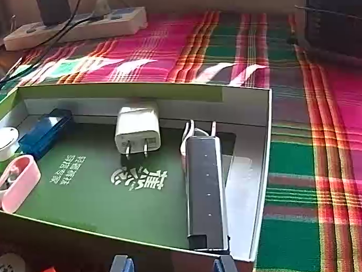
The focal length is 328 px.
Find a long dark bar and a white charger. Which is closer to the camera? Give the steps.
Long dark bar: pixel (205, 189), depth: about 18.7 cm
White charger: pixel (139, 130), depth: about 23.6 cm
Depths: 18.7 < 23.6
Closer to the camera: long dark bar
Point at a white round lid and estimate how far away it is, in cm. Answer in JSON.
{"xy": [6, 271], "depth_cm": 16.5}
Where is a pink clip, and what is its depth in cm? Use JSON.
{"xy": [15, 182], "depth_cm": 21.6}
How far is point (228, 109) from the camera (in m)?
0.252
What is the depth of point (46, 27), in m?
0.495
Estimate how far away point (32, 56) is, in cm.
46.7
